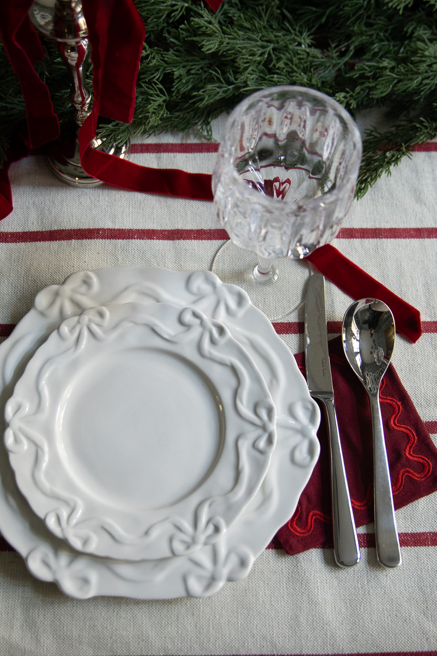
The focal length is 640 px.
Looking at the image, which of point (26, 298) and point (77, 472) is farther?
point (26, 298)

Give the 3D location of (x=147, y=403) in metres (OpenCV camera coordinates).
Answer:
(-0.06, 0.07, 0.55)

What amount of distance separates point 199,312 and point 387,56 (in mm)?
371

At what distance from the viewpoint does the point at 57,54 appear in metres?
0.68

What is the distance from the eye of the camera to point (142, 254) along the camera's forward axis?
0.65 m

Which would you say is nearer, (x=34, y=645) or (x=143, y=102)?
(x=34, y=645)

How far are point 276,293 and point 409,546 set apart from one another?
0.85ft

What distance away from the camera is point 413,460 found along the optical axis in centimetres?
58

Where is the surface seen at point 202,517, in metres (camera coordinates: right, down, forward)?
(-0.01, 0.15, 0.50)

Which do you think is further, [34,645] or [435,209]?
[435,209]

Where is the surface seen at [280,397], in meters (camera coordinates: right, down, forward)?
(0.05, 0.06, 0.57)

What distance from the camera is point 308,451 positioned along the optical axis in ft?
1.78

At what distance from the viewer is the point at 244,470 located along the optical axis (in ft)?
1.71

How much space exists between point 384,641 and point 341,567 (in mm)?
64

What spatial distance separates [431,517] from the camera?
571 millimetres

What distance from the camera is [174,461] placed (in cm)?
53

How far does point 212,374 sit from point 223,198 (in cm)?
15

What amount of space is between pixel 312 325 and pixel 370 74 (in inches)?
11.4

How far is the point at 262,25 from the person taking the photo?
69cm

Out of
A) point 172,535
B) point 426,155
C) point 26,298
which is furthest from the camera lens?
point 426,155

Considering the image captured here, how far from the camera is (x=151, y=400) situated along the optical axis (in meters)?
0.55

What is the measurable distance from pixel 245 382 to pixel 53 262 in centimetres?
24

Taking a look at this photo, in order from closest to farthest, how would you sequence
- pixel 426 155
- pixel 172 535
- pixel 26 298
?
pixel 172 535 → pixel 26 298 → pixel 426 155
